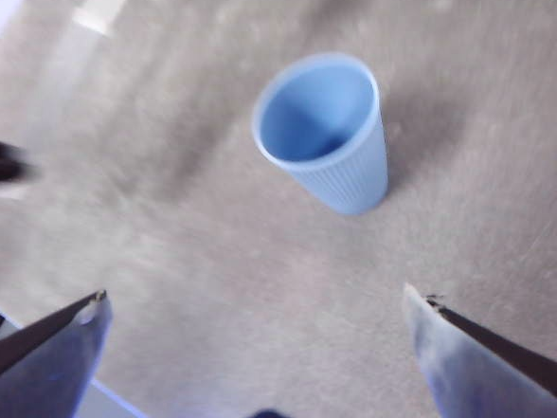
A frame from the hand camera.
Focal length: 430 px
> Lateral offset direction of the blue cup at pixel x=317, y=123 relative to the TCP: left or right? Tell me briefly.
Relative to the gripper, the blue cup at pixel x=317, y=123 is on the right.
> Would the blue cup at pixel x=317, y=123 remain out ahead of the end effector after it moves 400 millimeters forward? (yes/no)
no
